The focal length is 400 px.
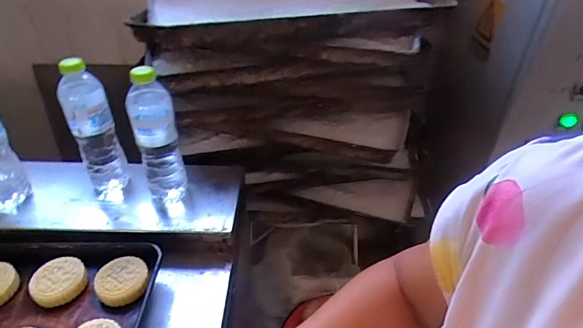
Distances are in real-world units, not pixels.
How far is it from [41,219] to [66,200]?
0.168ft

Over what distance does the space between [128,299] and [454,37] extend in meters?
0.888

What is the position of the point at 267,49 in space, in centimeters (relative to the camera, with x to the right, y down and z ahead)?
(-4.4, -21.0, 72.2)

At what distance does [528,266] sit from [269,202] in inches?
29.82

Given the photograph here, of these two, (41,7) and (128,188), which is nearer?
(128,188)

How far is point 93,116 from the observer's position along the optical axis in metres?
0.596

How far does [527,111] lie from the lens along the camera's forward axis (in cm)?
86.0

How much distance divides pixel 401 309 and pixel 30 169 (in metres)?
0.673

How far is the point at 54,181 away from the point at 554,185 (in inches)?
29.83

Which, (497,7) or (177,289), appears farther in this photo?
(497,7)

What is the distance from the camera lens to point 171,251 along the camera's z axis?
64.4cm

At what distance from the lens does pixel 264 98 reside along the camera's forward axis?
2.722 ft

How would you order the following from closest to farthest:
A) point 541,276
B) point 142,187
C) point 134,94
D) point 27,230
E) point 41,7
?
point 541,276, point 134,94, point 27,230, point 142,187, point 41,7

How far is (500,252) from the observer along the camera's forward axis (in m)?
0.229

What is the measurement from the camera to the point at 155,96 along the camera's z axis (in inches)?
22.48

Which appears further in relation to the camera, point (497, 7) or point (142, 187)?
point (497, 7)

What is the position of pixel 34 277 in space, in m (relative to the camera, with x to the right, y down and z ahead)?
(-0.362, 0.161, 0.558)

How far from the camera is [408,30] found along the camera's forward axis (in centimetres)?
83.2

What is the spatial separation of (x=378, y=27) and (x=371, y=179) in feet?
1.210

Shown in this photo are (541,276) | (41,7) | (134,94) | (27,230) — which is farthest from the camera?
(41,7)

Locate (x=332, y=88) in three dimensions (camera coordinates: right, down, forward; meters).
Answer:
(0.085, -0.156, 0.812)

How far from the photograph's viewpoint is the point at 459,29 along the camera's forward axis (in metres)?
0.942

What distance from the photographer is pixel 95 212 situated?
664mm
